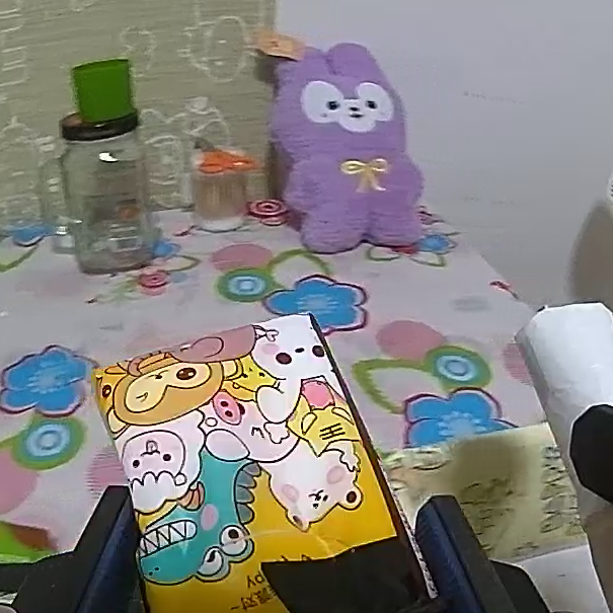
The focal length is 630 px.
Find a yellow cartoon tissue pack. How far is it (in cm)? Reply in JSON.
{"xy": [283, 587], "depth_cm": 9.3}
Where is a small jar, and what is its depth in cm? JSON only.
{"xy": [221, 174], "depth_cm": 57.5}
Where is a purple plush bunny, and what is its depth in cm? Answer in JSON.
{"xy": [339, 116], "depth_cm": 56.2}
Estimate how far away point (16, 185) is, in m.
0.63
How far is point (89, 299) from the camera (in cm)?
52.0
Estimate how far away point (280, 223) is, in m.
0.63
